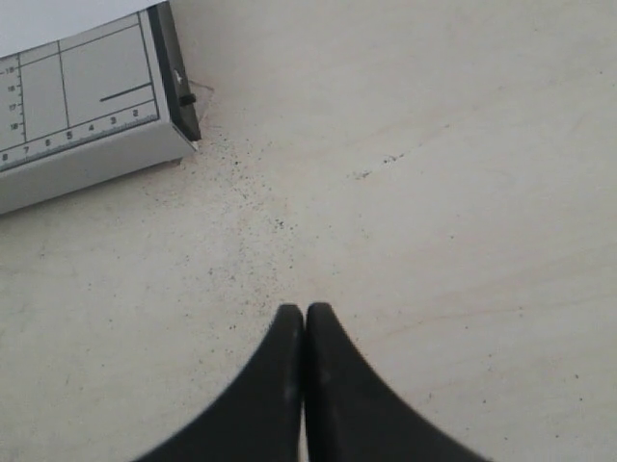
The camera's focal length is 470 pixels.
Work out how much farther pixel x=431, y=233 lies from the camera than pixel x=291, y=327 does. Use a full sentence.
=> Pixel x=431, y=233 is farther from the camera than pixel x=291, y=327 by 101 mm.
What is the depth value of pixel x=407, y=150? Use a full sentence.
=> Pixel x=407, y=150 is at a depth of 214 mm.
camera to pixel x=606, y=61 distance pls
Use a full sentence.
=> The range from the camera to pixel x=606, y=61 is 210 mm.
